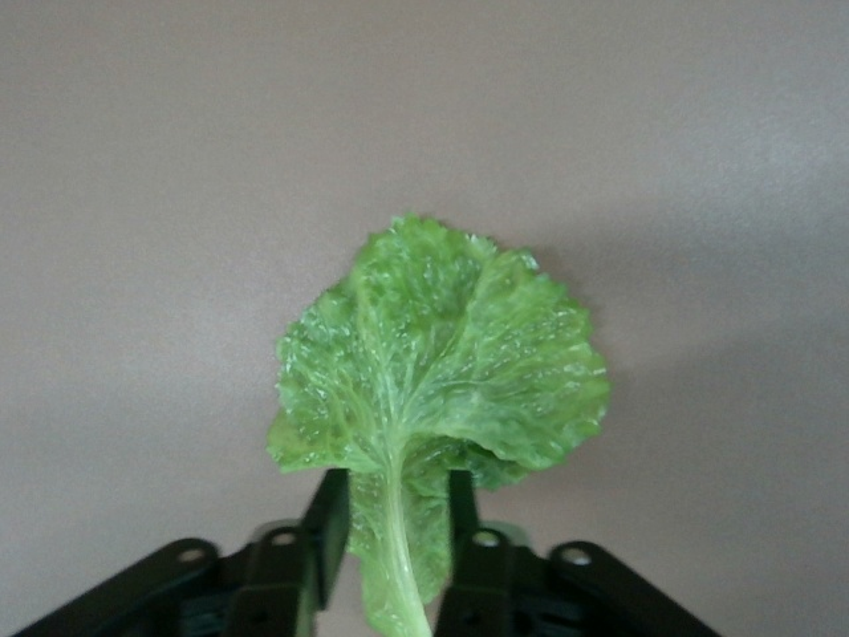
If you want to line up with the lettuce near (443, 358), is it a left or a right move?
right

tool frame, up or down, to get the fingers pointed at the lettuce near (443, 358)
up

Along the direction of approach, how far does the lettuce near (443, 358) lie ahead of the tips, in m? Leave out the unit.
0.035

